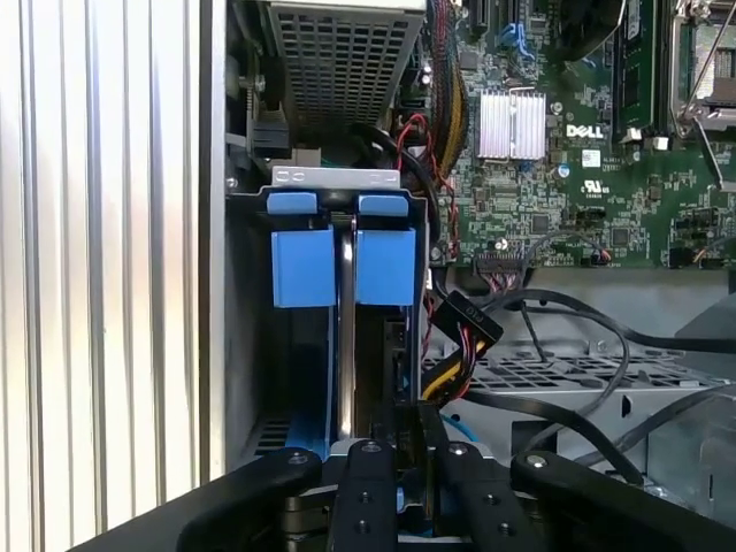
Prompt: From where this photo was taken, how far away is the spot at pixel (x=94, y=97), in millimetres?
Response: 294 millimetres

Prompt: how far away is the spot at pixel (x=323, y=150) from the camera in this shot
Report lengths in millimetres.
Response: 290 millimetres

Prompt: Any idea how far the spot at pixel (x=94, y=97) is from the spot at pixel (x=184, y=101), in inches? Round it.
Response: 2 inches

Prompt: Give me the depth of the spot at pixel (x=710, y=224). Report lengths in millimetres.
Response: 307 millimetres

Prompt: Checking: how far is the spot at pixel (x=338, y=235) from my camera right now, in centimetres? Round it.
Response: 17 centimetres

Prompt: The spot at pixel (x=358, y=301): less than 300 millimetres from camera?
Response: yes

